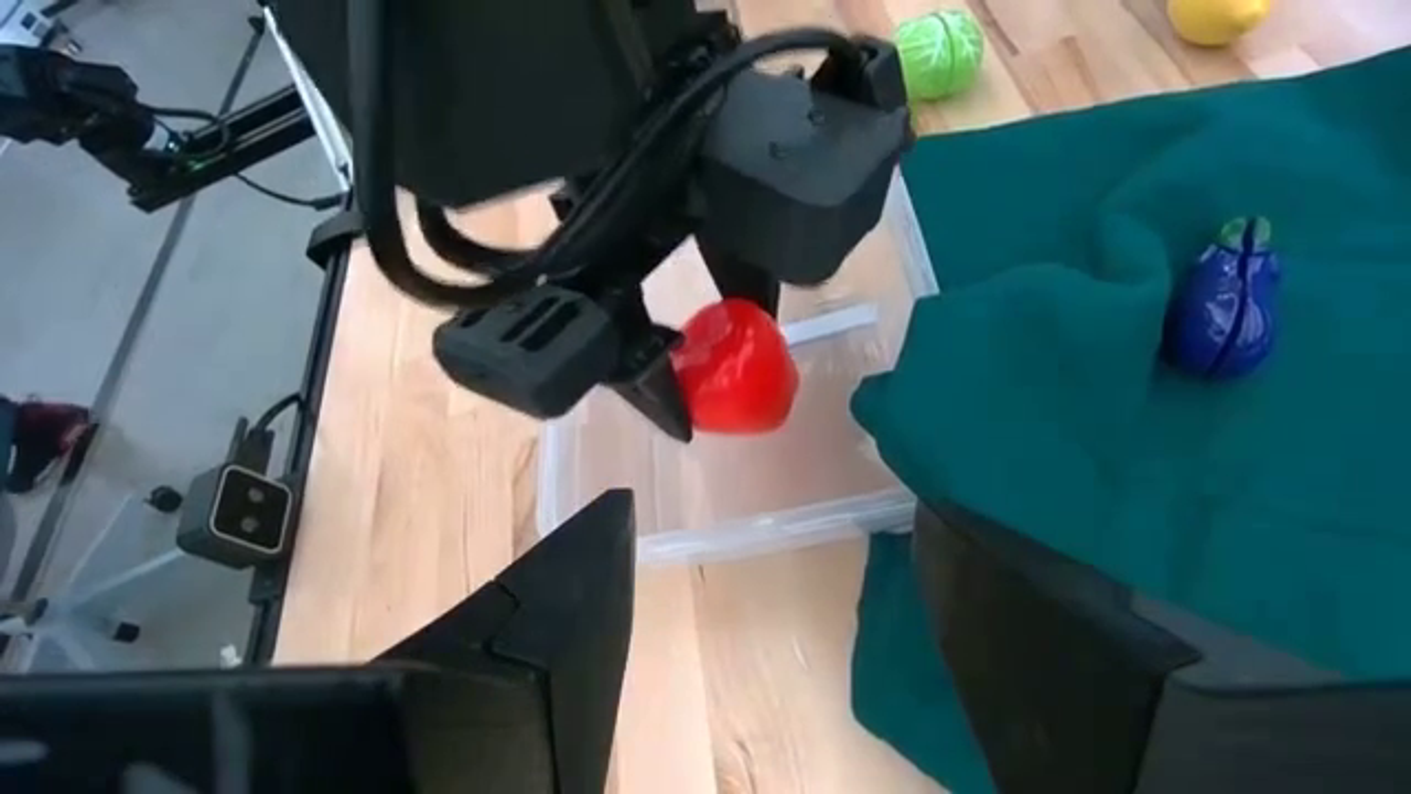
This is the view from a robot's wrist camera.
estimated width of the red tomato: 4.7 centimeters
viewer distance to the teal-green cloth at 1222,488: 26.4 centimeters
